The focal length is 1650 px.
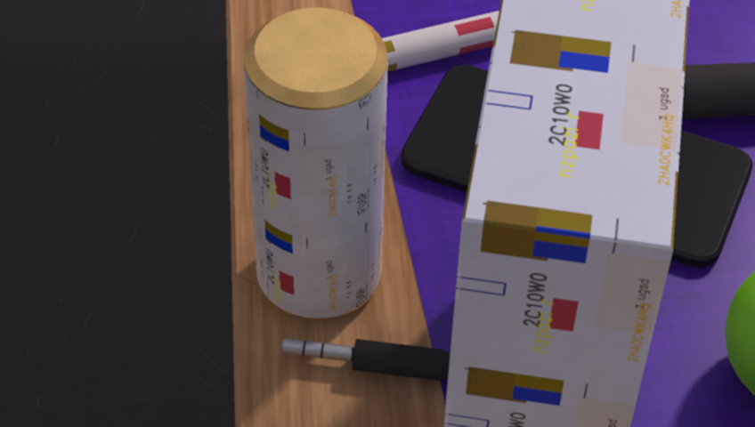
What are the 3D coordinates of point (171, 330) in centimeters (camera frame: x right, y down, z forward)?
(-23.3, 13.2, 186.0)

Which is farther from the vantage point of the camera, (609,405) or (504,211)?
(609,405)

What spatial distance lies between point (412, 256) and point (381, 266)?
0.048ft

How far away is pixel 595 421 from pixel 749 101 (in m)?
0.288

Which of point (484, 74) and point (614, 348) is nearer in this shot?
point (614, 348)

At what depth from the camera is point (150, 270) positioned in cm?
191.6

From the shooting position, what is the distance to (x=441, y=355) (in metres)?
0.664

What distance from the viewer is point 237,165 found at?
0.747 m

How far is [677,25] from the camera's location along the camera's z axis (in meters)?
0.503

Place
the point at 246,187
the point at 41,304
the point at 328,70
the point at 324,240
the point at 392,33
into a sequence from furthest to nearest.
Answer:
the point at 41,304, the point at 392,33, the point at 246,187, the point at 324,240, the point at 328,70

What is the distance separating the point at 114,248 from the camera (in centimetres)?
193.7

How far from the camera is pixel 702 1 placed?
0.825 m

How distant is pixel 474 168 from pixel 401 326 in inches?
9.24

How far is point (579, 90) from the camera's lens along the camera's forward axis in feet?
1.589

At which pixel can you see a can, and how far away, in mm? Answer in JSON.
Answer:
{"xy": [317, 159], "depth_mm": 611}

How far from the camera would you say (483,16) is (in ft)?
2.596

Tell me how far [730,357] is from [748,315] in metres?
0.023

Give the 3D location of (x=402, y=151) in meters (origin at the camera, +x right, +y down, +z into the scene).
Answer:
(0.011, -0.028, 0.744)
